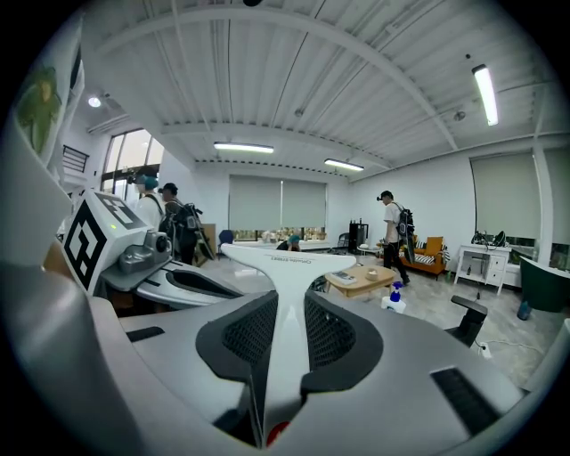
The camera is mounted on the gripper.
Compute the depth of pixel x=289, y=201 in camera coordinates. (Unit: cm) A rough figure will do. 452 cm
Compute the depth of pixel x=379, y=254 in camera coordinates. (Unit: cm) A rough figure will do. 301 cm
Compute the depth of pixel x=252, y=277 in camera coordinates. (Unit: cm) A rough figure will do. 245 cm
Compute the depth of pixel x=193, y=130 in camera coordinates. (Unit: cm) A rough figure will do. 179 cm
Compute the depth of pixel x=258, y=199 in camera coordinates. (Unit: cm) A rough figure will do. 422 cm
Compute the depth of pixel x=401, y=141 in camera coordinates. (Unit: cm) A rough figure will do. 207 cm
